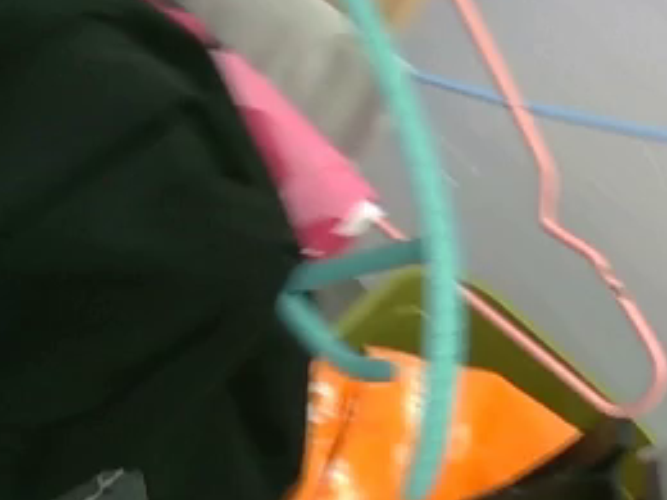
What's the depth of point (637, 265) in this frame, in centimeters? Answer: The camera is 82.5 cm from point (637, 265).
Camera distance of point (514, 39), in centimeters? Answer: 83.2 cm.
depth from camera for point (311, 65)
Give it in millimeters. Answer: It's about 508 mm away.
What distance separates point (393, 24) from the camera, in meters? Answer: It's 0.551 m away.
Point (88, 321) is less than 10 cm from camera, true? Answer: nope
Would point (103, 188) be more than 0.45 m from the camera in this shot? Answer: nope
